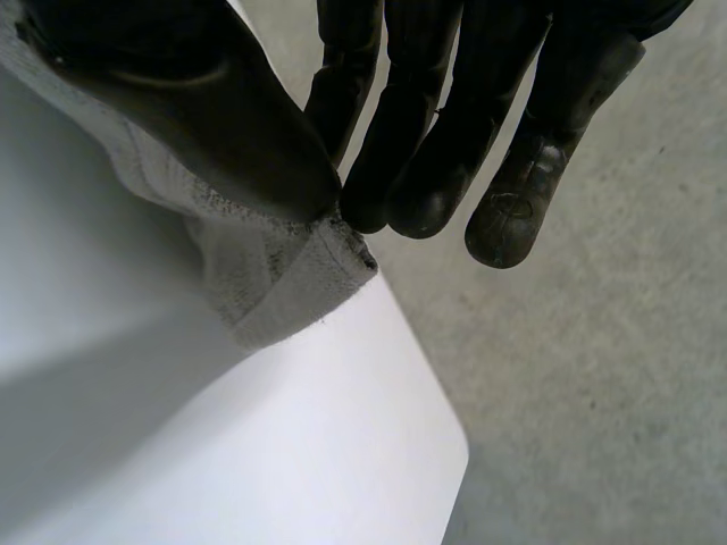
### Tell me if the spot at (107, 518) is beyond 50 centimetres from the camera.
No.

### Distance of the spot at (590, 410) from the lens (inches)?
The spot at (590, 410) sits about 27.0 inches away.

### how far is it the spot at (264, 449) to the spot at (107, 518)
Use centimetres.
It comes to 14.3 centimetres.

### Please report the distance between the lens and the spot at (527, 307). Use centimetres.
The spot at (527, 307) sits about 69.9 centimetres away.

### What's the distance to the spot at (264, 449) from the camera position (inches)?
15.6 inches from the camera.

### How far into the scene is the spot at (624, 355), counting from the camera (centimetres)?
Roughly 65.5 centimetres.

